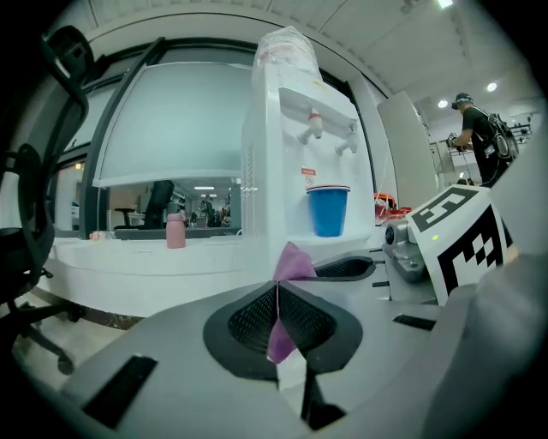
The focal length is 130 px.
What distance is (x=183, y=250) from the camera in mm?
423

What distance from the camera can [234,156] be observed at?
2.658 feet

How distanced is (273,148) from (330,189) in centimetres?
10.3

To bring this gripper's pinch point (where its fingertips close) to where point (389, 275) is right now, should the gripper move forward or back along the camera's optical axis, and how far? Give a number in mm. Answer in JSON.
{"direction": "back", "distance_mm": 32}

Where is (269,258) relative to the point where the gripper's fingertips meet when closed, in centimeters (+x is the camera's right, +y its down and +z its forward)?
(-1.6, 0.3, 6.8)

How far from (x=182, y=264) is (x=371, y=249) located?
1.775 feet

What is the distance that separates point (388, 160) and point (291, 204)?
1614 millimetres

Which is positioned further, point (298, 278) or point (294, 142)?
point (294, 142)

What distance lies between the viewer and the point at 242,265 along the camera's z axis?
0.476 m

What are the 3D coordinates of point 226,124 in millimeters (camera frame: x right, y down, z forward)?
(-350, -684, 784)

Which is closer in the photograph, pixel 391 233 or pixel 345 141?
pixel 391 233

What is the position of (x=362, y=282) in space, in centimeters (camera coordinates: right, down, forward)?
(7.0, 5.1, 8.6)

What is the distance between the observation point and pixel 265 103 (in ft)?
0.585

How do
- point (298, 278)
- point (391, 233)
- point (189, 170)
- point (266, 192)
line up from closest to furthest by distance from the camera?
point (391, 233) → point (298, 278) → point (266, 192) → point (189, 170)

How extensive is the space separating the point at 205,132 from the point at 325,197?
0.965 meters

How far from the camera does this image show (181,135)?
67.0 cm

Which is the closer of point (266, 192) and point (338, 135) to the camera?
point (266, 192)

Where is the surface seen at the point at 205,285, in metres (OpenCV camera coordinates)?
(-0.264, 0.253, 0.423)

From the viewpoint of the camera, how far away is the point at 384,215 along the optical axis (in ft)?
3.114

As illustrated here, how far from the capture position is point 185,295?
0.394 meters

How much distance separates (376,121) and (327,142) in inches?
67.80

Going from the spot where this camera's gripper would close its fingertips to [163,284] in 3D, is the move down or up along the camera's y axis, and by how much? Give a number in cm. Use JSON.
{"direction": "down", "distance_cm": 19.1}

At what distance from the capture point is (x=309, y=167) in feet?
0.793

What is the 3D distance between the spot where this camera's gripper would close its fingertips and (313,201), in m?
0.134

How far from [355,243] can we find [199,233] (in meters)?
0.734

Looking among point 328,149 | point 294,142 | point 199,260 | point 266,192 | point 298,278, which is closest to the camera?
point 298,278

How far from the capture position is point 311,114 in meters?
0.194
